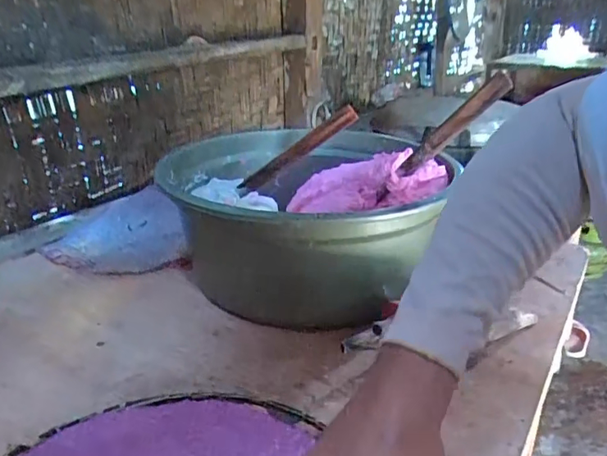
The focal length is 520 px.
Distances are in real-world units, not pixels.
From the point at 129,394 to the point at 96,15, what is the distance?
0.78 meters

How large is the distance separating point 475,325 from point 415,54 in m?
2.05

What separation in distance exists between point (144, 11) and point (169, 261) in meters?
0.58

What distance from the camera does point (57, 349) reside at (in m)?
0.59

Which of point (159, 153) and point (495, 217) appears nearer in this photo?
point (495, 217)

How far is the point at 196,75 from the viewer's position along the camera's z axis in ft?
3.96

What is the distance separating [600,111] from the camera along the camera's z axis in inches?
11.91

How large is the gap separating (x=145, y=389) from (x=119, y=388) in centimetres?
2.8

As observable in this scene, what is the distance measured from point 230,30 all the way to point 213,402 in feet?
3.69

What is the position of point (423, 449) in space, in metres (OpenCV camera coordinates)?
(0.058, 0.107, 0.251)

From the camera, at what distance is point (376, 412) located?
27.1 centimetres

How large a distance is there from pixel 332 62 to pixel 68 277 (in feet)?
3.71

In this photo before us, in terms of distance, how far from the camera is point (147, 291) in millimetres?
727

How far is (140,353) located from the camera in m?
0.59

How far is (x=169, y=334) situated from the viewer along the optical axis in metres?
0.62

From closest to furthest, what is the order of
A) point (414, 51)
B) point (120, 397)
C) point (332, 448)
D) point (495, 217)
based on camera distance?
point (332, 448) < point (495, 217) < point (120, 397) < point (414, 51)

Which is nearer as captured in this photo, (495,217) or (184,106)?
(495,217)

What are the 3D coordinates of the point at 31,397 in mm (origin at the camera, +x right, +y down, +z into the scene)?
(-273, 170, 520)

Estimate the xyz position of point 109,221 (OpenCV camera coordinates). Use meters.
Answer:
(-0.343, -0.011, 0.917)

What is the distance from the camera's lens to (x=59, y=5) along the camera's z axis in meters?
0.94

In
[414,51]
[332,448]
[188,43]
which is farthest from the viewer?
[414,51]

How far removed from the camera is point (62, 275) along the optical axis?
75.1 cm

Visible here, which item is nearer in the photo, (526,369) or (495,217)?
(495,217)
